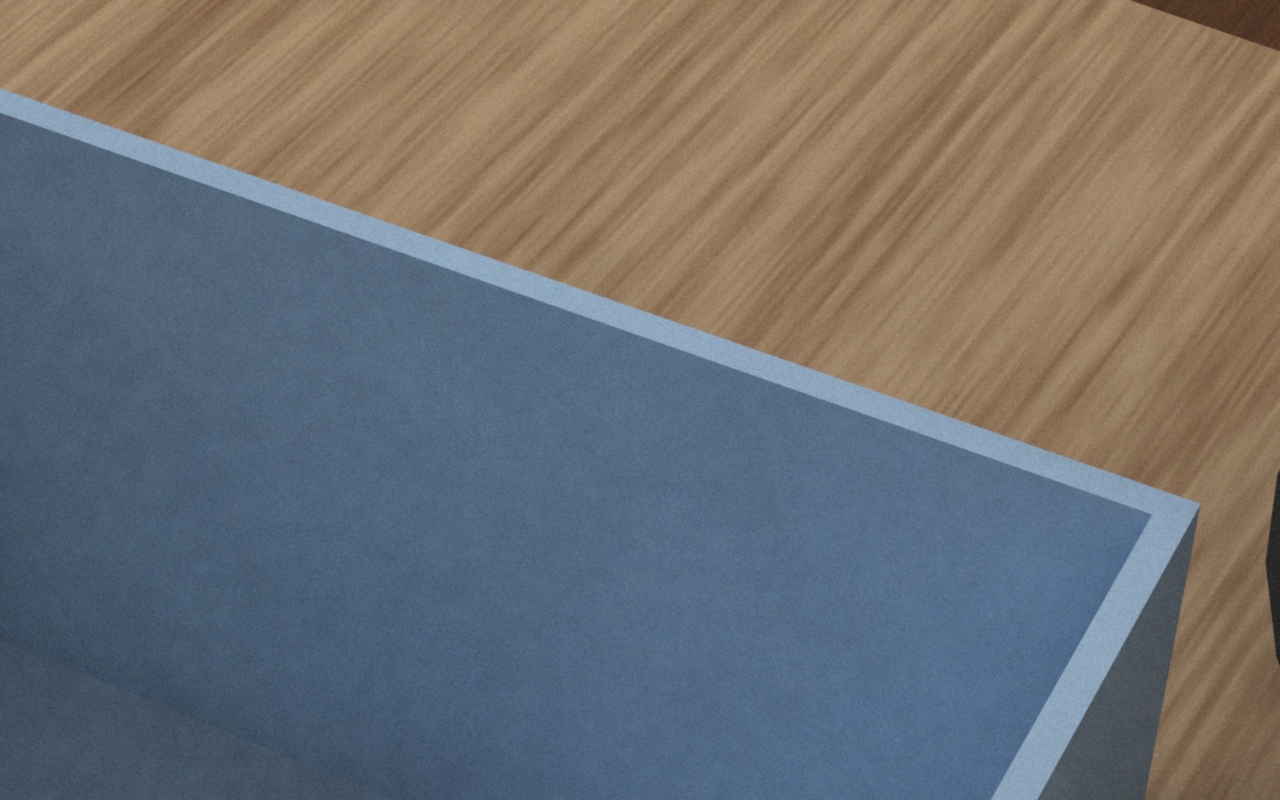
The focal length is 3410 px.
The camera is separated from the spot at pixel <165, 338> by 20.1 in.
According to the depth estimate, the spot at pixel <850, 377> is 25.2 in from the camera.
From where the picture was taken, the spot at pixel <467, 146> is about 27.1 in away.
